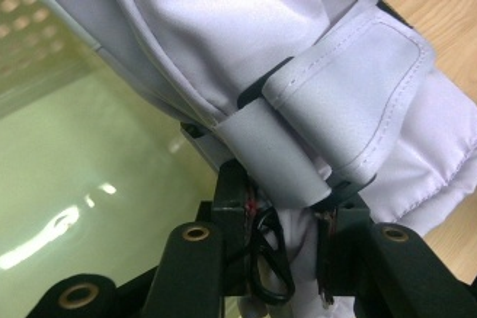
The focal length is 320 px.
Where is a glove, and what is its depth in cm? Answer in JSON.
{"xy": [355, 112], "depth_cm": 7.4}
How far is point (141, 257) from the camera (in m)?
0.242
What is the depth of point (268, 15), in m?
0.076
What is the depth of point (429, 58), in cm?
8.5
